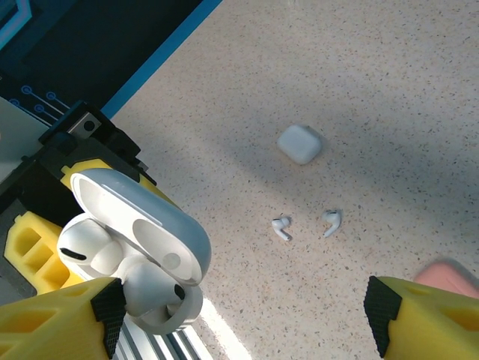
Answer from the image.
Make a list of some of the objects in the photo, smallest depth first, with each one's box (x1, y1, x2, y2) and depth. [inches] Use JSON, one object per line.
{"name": "white wireless earbud", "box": [117, 255, 185, 316], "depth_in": 3.7}
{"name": "white wireless earbud", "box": [57, 218, 123, 275], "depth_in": 4.0}
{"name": "white wireless earbud", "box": [322, 210, 341, 238], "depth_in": 13.7}
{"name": "white wireless earbud", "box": [272, 217, 292, 241], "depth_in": 14.7}
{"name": "black blue mat", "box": [0, 0, 221, 123], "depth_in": 23.0}

